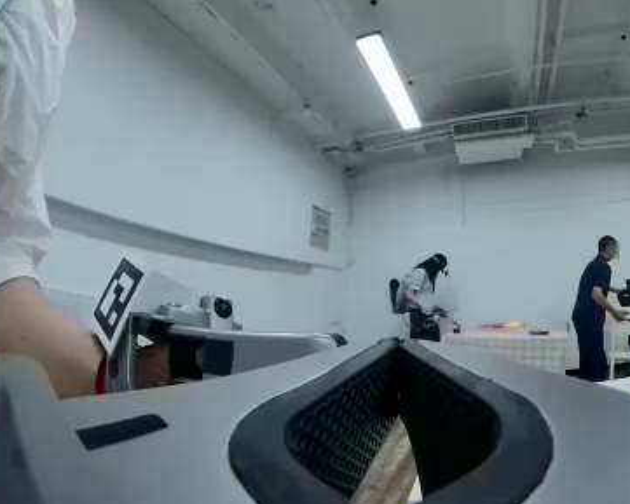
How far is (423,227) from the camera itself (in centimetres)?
326.3

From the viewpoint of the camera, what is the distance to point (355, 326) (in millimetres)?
3640

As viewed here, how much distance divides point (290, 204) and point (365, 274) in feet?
4.78

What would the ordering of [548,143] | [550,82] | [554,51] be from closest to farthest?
[554,51], [550,82], [548,143]

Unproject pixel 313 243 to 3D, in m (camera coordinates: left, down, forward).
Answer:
(0.025, -0.104, 3.290)

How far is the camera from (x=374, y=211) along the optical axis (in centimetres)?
370.9

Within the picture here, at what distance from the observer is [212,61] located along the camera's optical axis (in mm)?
2061

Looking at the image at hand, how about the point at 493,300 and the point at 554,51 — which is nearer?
the point at 554,51

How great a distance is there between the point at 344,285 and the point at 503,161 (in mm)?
2842

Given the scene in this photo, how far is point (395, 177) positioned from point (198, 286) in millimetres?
2846

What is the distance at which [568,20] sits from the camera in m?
1.06

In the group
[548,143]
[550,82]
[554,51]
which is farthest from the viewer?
[548,143]

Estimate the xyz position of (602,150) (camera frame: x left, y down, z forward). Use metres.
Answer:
(-3.636, -1.219, 1.884)

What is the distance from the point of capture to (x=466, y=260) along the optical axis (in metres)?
2.89

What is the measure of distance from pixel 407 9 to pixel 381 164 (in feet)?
7.69

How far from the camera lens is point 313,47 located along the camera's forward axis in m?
2.04

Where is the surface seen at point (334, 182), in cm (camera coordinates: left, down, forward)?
(-24.2, -96.8, 362.2)

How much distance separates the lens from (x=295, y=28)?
1.86 m

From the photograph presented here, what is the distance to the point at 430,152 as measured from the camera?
3290 mm

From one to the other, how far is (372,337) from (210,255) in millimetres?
2276

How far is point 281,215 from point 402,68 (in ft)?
6.59

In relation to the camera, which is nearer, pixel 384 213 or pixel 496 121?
pixel 496 121

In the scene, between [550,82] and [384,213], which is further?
[384,213]
